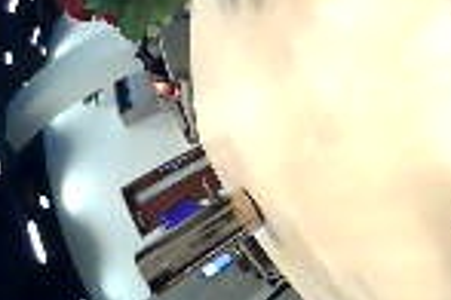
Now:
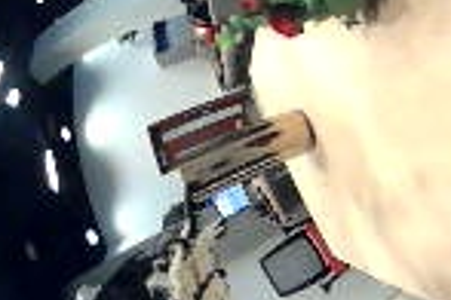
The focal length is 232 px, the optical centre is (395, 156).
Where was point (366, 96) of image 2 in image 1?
[287, 190]
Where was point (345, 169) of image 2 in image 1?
[295, 249]
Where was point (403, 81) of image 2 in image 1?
[311, 183]
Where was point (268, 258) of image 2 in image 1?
out of view
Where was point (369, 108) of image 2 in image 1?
[293, 202]
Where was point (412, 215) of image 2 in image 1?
[363, 299]
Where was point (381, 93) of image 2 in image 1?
[298, 190]
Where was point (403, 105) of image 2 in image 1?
[319, 206]
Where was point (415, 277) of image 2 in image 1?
out of view
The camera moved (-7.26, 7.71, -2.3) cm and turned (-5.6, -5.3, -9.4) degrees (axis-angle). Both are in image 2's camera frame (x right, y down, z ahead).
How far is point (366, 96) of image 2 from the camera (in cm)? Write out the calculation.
In image 1: (287, 190)
Lens distortion: too large to triangulate
Depth ≈ 31.1 cm
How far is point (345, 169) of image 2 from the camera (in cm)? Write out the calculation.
In image 1: (295, 249)
Lens distortion: too large to triangulate
Depth ≈ 44.5 cm
